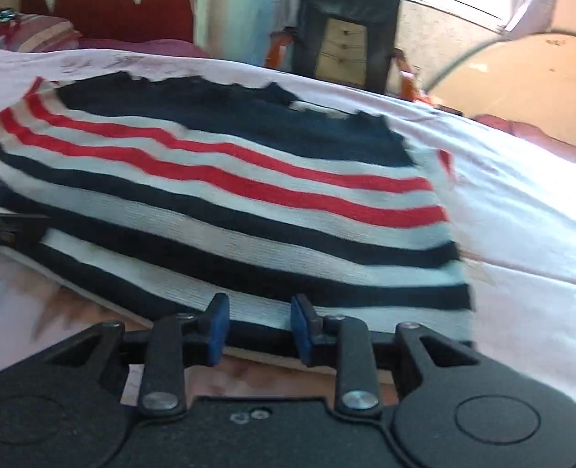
How far into the scene is the spot at <196, 418>, counting from the camera?
The camera is 0.054 m from the spot at <196, 418>.
I'd like the distance from the camera to the spot at <463, 187>.
Estimated at 0.300 m.
Camera distance of the spot at <413, 55>?
1.391 m or so.
Please report the distance between the lens and the spot at <143, 36>.
Around 1.458 m.
what is distance of the spot at <332, 144> to the camera
It's about 0.282 m away.
Tell me the distance between the camera and the spot at <384, 111>.
Around 0.388 m.
What is the distance between the camera and the spot at <207, 392>?
It's roughly 0.140 m from the lens.
